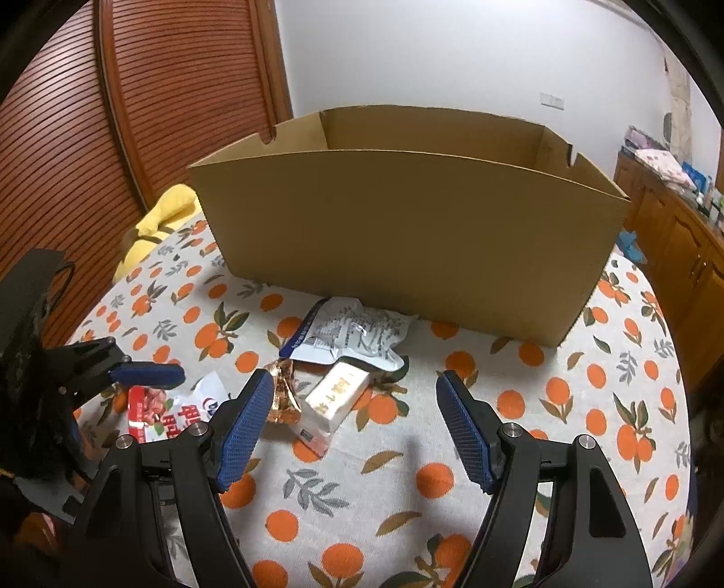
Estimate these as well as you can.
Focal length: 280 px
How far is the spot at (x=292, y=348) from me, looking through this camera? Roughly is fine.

About 19cm.

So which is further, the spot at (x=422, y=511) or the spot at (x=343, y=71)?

The spot at (x=343, y=71).

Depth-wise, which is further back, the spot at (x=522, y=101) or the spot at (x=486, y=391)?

The spot at (x=522, y=101).

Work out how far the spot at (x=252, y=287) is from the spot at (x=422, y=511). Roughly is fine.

About 23cm.

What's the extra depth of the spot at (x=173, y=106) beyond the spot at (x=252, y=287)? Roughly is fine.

About 33cm.

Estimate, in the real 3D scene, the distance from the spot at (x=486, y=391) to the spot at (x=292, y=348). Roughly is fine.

About 13cm.

